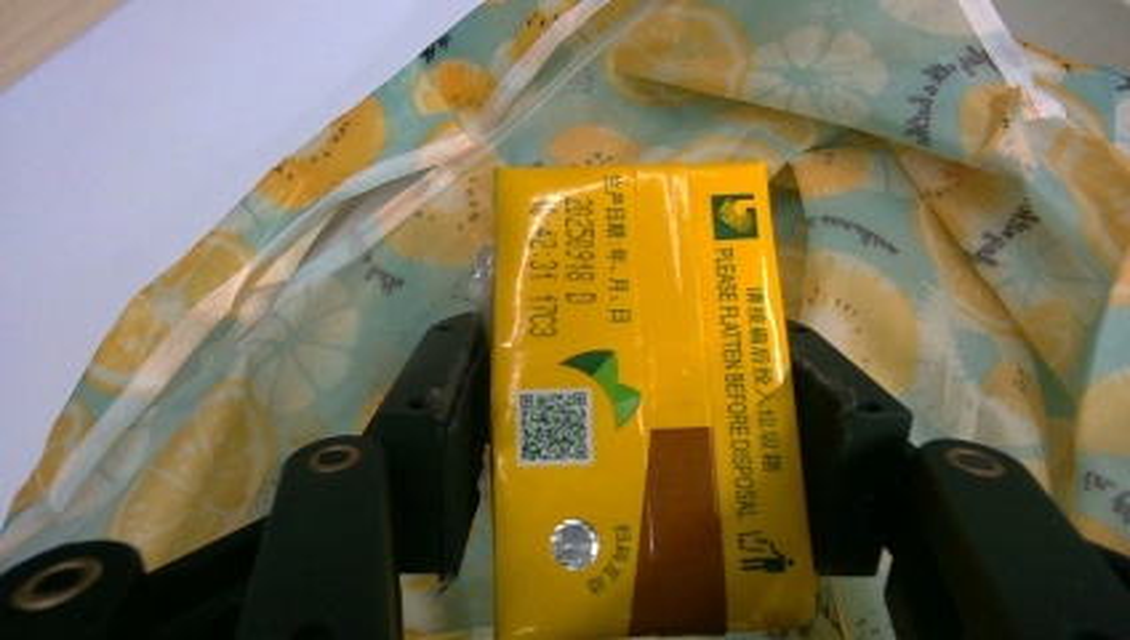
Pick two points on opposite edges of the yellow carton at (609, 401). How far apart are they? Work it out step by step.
True size ≈ 4.2 cm
Opposite edges: (492, 405), (793, 396)
Size in the image = √((793 − 492)² + (405 − 396)²) = 301 px
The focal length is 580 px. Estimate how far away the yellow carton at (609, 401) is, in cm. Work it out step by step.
Depth = focal length × true size / size in the image = 580 × 4.2 / 301 = 8.1 cm
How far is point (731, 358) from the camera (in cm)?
8.2
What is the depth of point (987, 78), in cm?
15.1
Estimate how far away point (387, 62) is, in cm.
22.0
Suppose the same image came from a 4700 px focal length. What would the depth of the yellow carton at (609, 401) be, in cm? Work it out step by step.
Depth = focal length × true size / size in the image = 4700 × 4.2 / 301 = 65.6 cm
